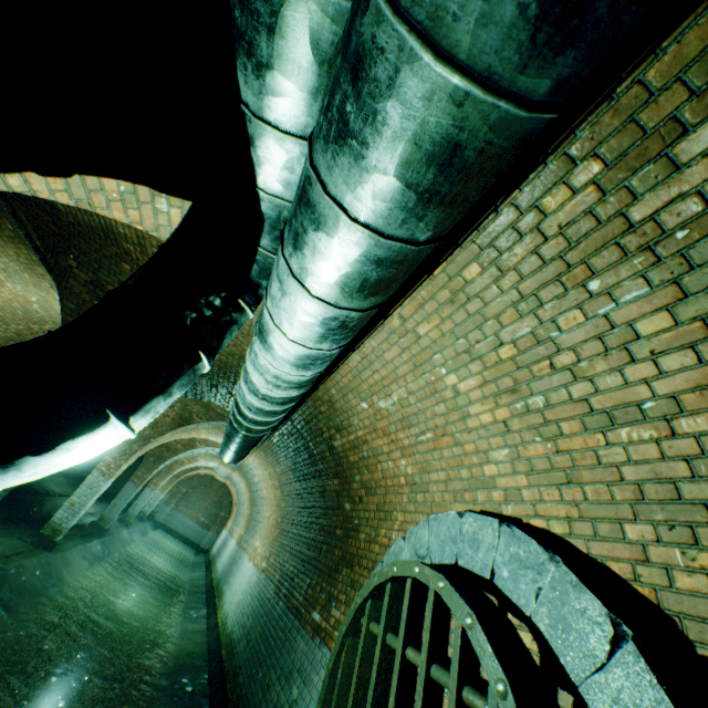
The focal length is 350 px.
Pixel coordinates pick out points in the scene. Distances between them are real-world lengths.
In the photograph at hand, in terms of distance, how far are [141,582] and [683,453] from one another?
611 inches

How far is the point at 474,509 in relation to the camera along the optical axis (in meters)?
2.85

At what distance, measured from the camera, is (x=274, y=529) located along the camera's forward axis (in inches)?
396

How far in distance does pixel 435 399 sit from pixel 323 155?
239 cm

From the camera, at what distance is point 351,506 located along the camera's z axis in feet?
17.1

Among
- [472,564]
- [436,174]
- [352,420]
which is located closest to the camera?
[436,174]

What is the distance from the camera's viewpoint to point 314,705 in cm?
333

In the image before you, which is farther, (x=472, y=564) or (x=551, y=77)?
(x=472, y=564)

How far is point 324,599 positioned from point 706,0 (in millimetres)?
6244

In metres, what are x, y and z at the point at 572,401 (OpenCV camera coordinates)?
(1.26, 0.27, 2.05)

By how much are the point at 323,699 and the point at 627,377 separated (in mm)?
3431

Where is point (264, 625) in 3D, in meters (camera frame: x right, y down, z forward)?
(-1.65, 5.04, 6.57)

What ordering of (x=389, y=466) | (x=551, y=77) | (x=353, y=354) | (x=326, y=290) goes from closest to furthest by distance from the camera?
(x=551, y=77), (x=326, y=290), (x=353, y=354), (x=389, y=466)

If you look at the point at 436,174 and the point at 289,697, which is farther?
the point at 289,697

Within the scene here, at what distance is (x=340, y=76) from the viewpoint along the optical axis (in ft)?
3.12

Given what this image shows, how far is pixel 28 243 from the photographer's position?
18.7 ft

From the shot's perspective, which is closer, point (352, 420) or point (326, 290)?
point (326, 290)

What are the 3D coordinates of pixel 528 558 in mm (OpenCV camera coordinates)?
(1026, 1202, 2084)

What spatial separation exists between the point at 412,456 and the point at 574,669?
2.10 meters

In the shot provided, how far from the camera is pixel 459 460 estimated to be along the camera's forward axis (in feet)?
9.86

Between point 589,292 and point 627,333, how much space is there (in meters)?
0.27

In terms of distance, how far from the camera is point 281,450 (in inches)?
332

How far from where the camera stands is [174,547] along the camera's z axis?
23.0 meters
